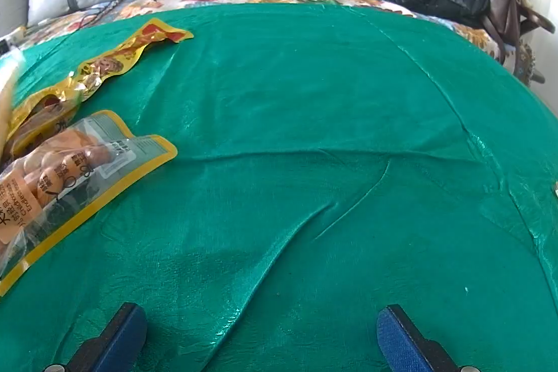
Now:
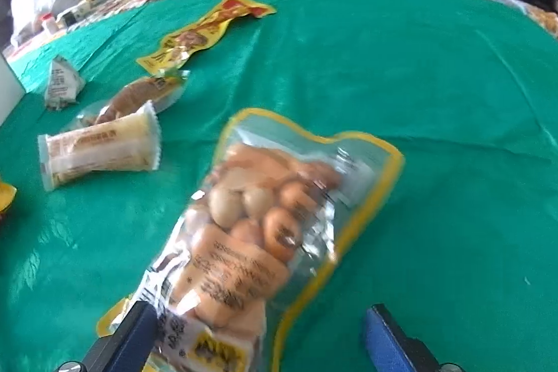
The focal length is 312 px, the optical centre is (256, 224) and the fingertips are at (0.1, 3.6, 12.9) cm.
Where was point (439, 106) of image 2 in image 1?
[355, 118]
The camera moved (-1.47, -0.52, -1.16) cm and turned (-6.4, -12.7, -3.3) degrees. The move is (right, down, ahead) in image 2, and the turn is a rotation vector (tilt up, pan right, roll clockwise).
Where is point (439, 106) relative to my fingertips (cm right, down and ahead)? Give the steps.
In image 1: (355, 118)
Lens distortion: too large to triangulate
Estimated depth: about 17.8 cm
Right of the camera: about 12.6 cm
Down from the camera: about -8.1 cm
From the fingertips = (right, down, depth) - fingertips = (12.6, -8.1, 17.8) - (0.1, 3.6, 12.9) = (12.5, -11.7, 4.9) cm
If I closed now, would that point be between the fingertips? no
